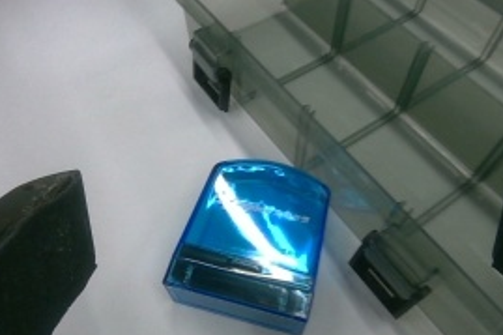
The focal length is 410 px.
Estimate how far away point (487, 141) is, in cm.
16.3
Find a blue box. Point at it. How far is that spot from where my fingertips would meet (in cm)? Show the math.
Where the fingertips would meet: pixel (295, 214), depth ≈ 11.2 cm
Blue box: pixel (251, 242), depth ≈ 14.6 cm
Ahead = object depth − fingertip depth = 14.6 − 11.2 = 3.4 cm
Right of the fingertips ≈ -1.3 cm
Down from the fingertips ≈ 1.2 cm
Total distance = √(ahead² + right² + down²) = √(3.4² + (-1.3)² + 1.2²) = 3.8 cm
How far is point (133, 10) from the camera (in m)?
0.24
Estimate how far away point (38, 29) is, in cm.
23.2
